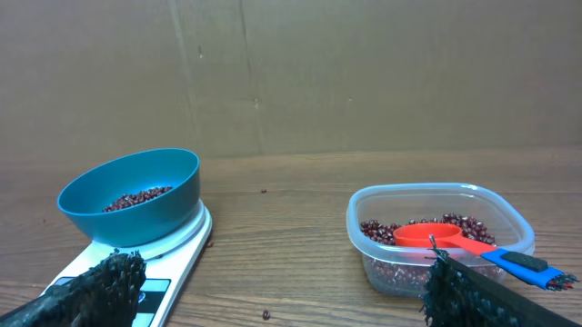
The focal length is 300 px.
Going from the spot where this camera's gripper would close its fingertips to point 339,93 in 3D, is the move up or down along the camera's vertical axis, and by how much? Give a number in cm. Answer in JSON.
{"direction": "up", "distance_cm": 16.9}

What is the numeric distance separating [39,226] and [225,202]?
310mm

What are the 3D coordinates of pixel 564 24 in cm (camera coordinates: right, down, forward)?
(44.4, -22.3, 47.3)

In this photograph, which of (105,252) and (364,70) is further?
(364,70)

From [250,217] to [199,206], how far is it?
0.079m

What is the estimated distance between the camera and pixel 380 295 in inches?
11.67

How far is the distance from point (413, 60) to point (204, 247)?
0.471 meters

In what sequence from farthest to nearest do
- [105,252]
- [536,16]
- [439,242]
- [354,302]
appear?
[536,16] → [105,252] → [354,302] → [439,242]

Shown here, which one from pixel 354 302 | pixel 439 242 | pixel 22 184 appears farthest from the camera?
pixel 22 184

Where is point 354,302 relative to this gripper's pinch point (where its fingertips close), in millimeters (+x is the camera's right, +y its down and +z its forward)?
(65, 105, 197)

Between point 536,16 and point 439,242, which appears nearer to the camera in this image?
point 439,242

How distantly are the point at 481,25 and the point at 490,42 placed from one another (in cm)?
3.3

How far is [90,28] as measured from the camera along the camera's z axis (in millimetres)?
599

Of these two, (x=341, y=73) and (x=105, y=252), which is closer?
(x=105, y=252)

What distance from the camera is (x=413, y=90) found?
1.805ft

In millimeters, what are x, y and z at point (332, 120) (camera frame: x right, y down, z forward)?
(89, -85, 599)

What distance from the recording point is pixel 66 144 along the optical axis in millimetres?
731

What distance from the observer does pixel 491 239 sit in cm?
29.6

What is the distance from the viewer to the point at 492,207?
0.305m

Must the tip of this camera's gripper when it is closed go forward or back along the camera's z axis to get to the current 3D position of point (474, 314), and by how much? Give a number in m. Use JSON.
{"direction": "back", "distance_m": 0.018}

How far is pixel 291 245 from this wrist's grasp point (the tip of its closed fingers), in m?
0.292

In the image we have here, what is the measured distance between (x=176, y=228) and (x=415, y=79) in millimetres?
474

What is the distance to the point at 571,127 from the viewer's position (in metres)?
0.533

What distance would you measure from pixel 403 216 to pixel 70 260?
43.9 centimetres

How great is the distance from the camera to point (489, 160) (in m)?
0.522

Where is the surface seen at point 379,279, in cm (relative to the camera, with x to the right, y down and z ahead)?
(8.7, 11.2, 28.1)

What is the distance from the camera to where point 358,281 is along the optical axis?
31.5 centimetres
